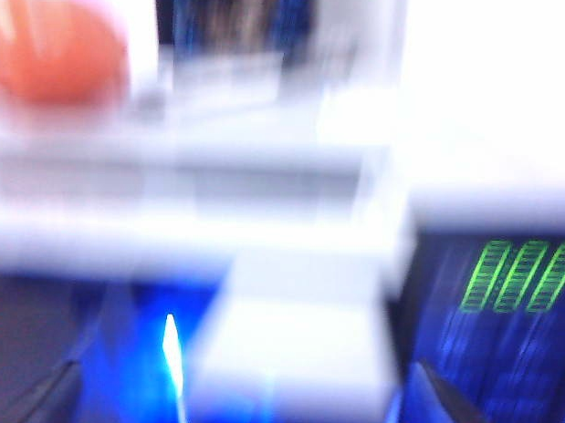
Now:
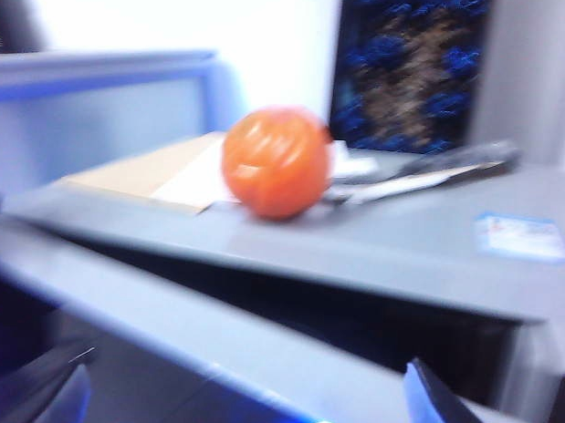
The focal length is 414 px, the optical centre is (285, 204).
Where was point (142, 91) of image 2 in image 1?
out of view
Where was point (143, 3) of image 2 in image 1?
out of view
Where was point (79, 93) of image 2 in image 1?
out of view
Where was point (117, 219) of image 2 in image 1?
out of view
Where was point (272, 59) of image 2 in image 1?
out of view
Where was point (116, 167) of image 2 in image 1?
out of view
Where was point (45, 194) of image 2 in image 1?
out of view
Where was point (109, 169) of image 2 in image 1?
out of view
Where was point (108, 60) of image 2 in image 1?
out of view
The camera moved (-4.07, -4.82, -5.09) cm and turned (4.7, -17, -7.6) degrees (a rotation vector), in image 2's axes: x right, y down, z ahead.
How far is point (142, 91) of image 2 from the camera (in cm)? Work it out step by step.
Match in image 1: out of view, so can't triangulate
Depth by eye: about 65.8 cm
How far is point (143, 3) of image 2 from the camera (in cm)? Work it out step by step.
Match in image 1: out of view, so can't triangulate
Depth by eye: about 91.8 cm
